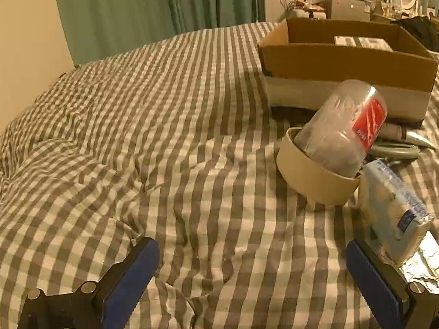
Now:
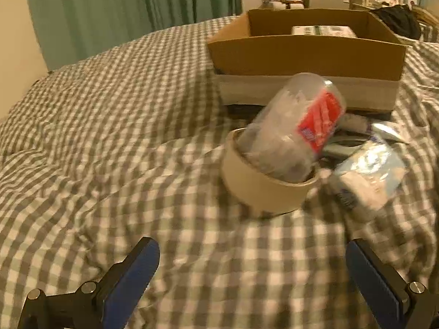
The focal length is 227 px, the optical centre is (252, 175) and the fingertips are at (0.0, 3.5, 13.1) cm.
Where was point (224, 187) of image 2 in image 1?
[283, 180]
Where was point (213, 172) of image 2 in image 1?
[269, 166]
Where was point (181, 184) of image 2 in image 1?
[237, 177]
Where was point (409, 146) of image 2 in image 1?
[437, 152]
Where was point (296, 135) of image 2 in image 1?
[349, 134]
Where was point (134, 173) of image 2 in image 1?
[182, 166]
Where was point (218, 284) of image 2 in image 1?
[281, 270]
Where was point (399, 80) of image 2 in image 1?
[430, 92]
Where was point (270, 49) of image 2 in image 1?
[316, 56]
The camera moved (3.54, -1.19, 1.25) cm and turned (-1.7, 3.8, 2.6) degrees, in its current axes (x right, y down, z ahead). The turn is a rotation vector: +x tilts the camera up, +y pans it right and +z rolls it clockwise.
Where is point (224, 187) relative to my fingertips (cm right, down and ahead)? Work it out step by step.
In image 1: (283, 180)
Lens distortion: small
With the camera's turn undone = (283, 180) rotated by (1.7, -3.8, -2.6) degrees = (268, 172)
Shift in x = 268 - 224 = 44 px
Pixels from centre = 268 - 252 = 16 px
Depth = (focal length * move right - pixels from centre * move ahead) / shift = (227 * 3.54 - 16 * 1.25) / 44 = (803.58 - 20) / 44 = 783.58 / 44 = 17.8 cm
Right of the camera = (x - centre x) * depth / focal length = (224 - 252) * 17.8 / 227 = -2.2 cm
Down from the camera = (y - centre y) * depth / focal length = (187 - 175) * 17.8 / 227 = 0.9 cm
From the fingertips = (right, down, depth) - fingertips = (-2.2, 0.9, 17.8) - (0.0, 3.5, 13.1) = (-2.2, -2.6, 4.7) cm
If I closed now, would that point be between the fingertips? no
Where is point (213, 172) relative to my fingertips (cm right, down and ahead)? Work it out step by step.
In image 1: (269, 166)
Lens distortion: small
With the camera's turn undone = (269, 166) rotated by (1.7, -3.8, -2.6) degrees = (253, 159)
Shift in x = 253 - 213 = 40 px
Pixels from centre = 253 - 252 = 1 px
Depth = (focal length * move right - pixels from centre * move ahead) / shift = (227 * 3.54 - 1 * 1.25) / 40 = (803.58 - 1.25) / 40 = 802.33 / 40 = 20.1 cm
Right of the camera = (x - centre x) * depth / focal length = (213 - 252) * 20.1 / 227 = -3.5 cm
Down from the camera = (y - centre y) * depth / focal length = (172 - 175) * 20.1 / 227 = -0.3 cm
From the fingertips = (right, down, depth) - fingertips = (-3.5, -0.3, 20.1) - (0.0, 3.5, 13.1) = (-3.5, -3.8, 7.0) cm
If I closed now, would that point be between the fingertips? no
